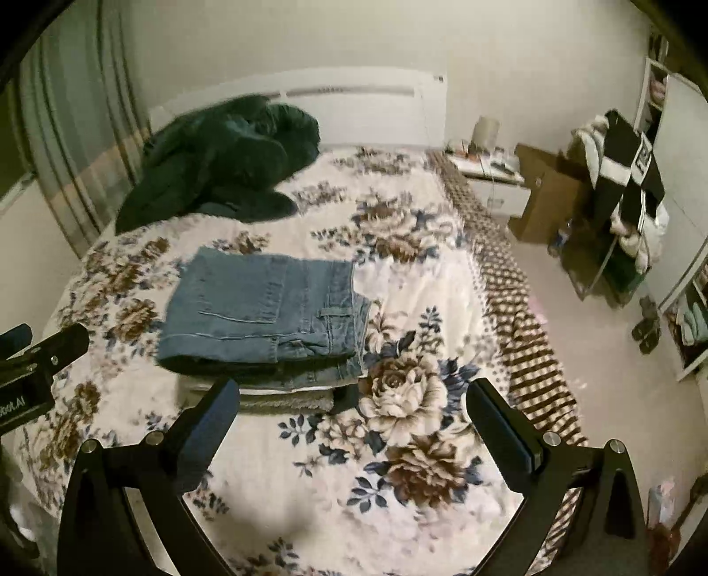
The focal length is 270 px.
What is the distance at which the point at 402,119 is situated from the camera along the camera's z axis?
4.039 feet

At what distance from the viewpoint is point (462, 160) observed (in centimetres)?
127.1

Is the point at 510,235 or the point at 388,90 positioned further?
the point at 510,235

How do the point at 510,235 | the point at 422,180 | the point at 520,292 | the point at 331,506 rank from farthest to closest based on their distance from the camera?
the point at 510,235 > the point at 422,180 > the point at 520,292 > the point at 331,506

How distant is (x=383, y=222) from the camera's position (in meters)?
0.804

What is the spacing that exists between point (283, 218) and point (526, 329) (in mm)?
756

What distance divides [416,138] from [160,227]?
1345 mm

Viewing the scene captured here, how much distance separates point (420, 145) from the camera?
1.346 metres

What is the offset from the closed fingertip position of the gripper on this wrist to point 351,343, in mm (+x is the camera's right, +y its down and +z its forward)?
(-5, 17, 219)

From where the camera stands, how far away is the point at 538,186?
1.256 m

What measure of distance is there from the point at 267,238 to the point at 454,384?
0.620 metres

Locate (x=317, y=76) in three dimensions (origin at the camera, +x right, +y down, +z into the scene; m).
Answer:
(-0.191, -1.168, 1.052)

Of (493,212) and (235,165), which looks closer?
(235,165)

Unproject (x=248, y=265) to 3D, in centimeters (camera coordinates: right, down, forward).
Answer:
(-15.8, -5.5, 38.7)

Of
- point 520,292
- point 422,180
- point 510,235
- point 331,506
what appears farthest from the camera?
point 510,235

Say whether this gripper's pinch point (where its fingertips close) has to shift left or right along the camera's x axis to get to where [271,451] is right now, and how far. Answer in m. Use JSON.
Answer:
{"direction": "left", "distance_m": 0.137}

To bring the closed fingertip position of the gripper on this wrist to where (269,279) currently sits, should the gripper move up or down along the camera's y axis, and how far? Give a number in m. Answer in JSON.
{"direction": "up", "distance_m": 0.068}

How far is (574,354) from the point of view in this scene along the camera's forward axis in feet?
3.508

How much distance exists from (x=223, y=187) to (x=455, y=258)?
79.9cm

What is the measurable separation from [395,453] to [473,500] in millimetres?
166

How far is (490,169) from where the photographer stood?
123.5 centimetres

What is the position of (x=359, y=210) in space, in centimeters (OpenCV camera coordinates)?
(1.7, -29.4, 84.7)

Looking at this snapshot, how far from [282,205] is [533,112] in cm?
170.3

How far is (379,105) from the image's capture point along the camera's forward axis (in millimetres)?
1175

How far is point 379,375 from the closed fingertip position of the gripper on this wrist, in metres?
0.375

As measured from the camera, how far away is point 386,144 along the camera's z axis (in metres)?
1.331

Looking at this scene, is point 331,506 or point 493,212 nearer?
point 331,506
